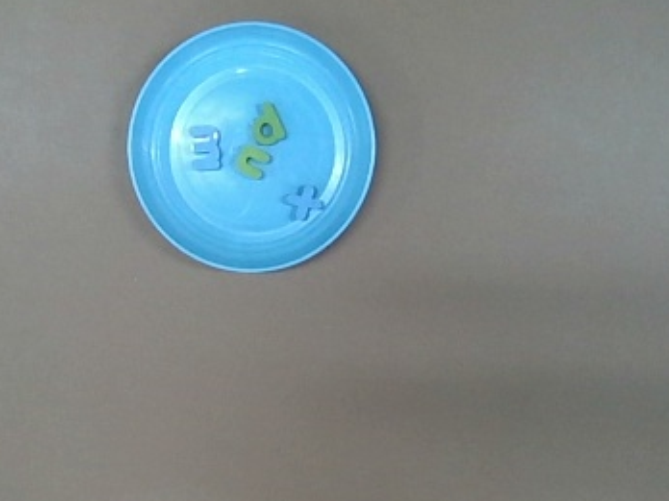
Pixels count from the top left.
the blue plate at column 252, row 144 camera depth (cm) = 61.6
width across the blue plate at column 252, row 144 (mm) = 199
